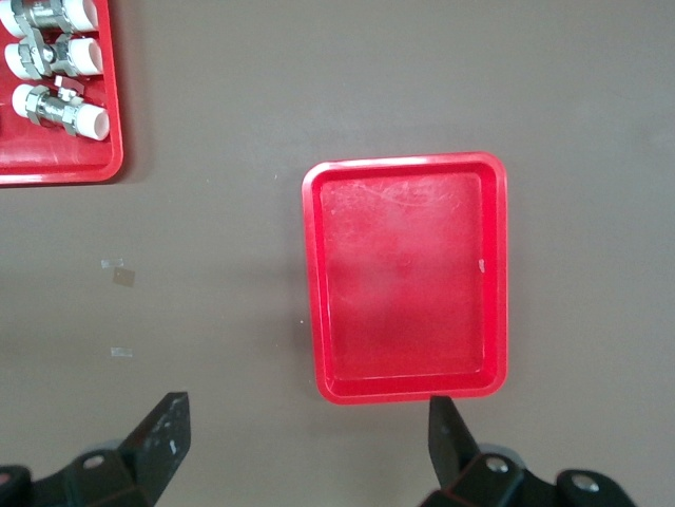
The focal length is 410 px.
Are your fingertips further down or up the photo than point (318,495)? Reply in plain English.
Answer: The fingertips are further up in the photo.
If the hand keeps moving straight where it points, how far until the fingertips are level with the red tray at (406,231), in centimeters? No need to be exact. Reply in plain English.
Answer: Projected onto the approach axis, the distance from the fingertips to the red tray at (406,231) comes to 40 centimetres.
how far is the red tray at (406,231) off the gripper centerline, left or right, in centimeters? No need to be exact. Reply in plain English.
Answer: In the left-right direction, the red tray at (406,231) is displaced from the claw by 11 centimetres right.
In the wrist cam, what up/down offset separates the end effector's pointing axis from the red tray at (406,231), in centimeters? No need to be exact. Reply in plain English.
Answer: On the wrist cam picture, the red tray at (406,231) is away from where the fingers aim, vertically, by 5 centimetres up.
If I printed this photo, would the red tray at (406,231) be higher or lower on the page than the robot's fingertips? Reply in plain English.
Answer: The red tray at (406,231) is higher in the photo.
